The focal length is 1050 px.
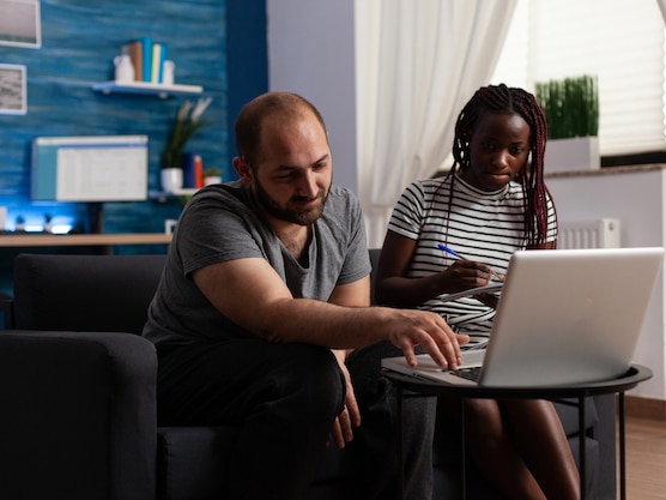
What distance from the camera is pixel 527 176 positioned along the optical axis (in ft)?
8.40

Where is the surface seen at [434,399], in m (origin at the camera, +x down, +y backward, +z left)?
(0.30, -2.09, -0.20)

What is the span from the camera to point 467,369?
1.71m

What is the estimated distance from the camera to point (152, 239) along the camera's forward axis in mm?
4999

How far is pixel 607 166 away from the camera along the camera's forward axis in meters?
4.39

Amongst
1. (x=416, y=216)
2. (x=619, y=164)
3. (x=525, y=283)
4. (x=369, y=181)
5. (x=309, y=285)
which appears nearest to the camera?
(x=525, y=283)

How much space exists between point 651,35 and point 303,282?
104 inches

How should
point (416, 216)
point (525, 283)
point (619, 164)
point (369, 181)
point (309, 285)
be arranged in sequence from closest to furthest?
point (525, 283) < point (309, 285) < point (416, 216) < point (619, 164) < point (369, 181)

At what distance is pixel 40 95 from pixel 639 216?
293cm

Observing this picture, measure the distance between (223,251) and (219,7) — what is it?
420cm

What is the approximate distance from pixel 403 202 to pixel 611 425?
74 centimetres

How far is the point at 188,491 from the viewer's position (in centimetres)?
190

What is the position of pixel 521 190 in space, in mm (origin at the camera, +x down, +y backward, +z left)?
(-146, -2567, -460)

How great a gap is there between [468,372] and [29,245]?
327cm

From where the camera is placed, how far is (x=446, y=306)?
2439 millimetres

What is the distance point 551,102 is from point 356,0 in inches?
53.9

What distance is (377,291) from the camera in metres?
2.48

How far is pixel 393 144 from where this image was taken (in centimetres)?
504

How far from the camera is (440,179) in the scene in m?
2.61

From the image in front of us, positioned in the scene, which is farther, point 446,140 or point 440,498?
point 446,140

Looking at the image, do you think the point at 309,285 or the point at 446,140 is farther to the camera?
the point at 446,140

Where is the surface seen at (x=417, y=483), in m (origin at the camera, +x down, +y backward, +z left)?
(0.45, -2.05, -0.16)

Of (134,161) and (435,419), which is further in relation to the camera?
(134,161)
